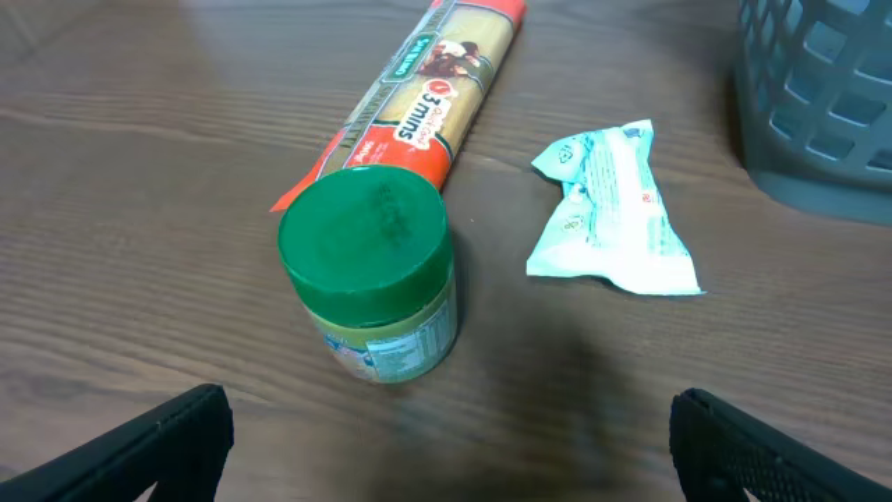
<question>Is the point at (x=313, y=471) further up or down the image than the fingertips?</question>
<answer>down</answer>
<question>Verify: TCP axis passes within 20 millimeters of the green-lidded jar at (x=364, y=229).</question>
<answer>no</answer>
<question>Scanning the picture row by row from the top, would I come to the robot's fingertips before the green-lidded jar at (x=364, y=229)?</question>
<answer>no</answer>
